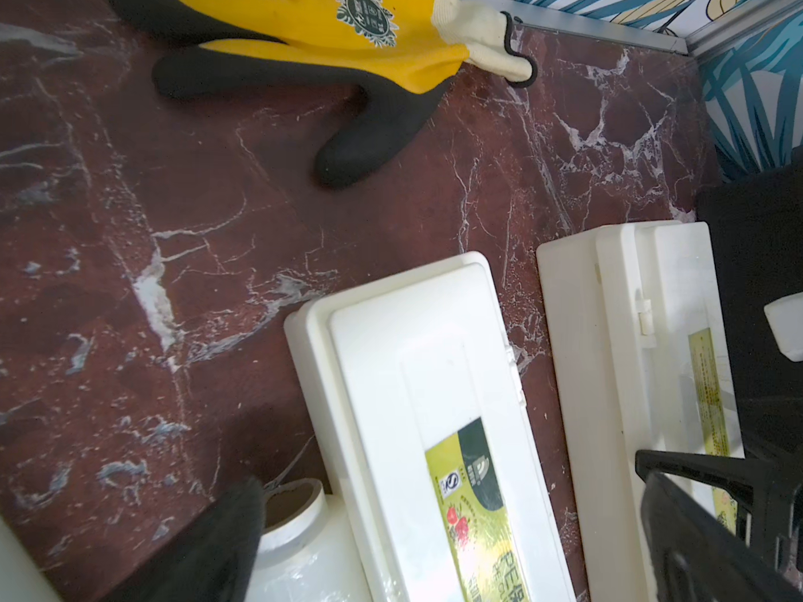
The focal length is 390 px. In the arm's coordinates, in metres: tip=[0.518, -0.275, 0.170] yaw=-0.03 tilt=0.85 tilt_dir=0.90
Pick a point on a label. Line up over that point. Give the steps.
Label: pixel (461, 468)
Where the gripper would land: (365, 446)
Offset right in the image ~ 0.041 m
Offset up in the image ~ -0.014 m
Image right, in the arm's axes = (cos(yaw), sin(yaw)) = (cos(-0.03), sin(-0.03)) = (1.000, -0.030)
Image up, in the arm's axes = (-sin(yaw), cos(yaw)) = (0.030, 1.000)
Move = offset right * image right + offset up * image up = 0.041 * (1.000, -0.030) + (-0.014) * (0.030, 1.000) = (0.041, -0.015) m
Goal = tip + move = (0.518, -0.275) + (0.041, -0.015) = (0.559, -0.290) m
Distance to move = sqrt(0.041**2 + (-0.015)**2) = 0.044 m
Lined up to begin with (within 0.02 m)? 0.044 >= 0.02, so no
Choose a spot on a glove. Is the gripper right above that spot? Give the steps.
Glove: pixel (286, 12)
Where the gripper would land: (365, 446)
Offset right in the image ~ -0.029 m
Offset up in the image ~ 0.199 m
Image right, in the arm's axes = (cos(yaw), sin(yaw)) = (cos(-0.03), sin(-0.03)) = (1.000, -0.030)
Image up, in the arm's axes = (-sin(yaw), cos(yaw)) = (0.030, 1.000)
Move = offset right * image right + offset up * image up = -0.029 * (1.000, -0.030) + 0.199 * (0.030, 1.000) = (-0.023, 0.200) m
Goal = tip + move = (0.518, -0.275) + (-0.023, 0.200) = (0.495, -0.075) m
Distance to move = sqrt((-0.023)**2 + 0.200**2) = 0.201 m
Lined up (within 0.02 m)? 0.201 >= 0.02, so no
